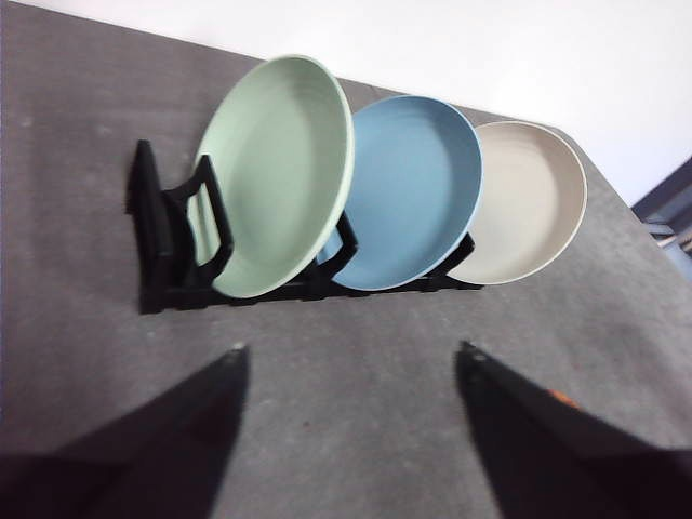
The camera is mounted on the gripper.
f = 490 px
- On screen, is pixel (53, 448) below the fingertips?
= yes
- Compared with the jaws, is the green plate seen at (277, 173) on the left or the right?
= left
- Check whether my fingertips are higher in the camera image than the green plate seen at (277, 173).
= no
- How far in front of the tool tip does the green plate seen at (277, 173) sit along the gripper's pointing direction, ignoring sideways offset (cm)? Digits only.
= 31.5
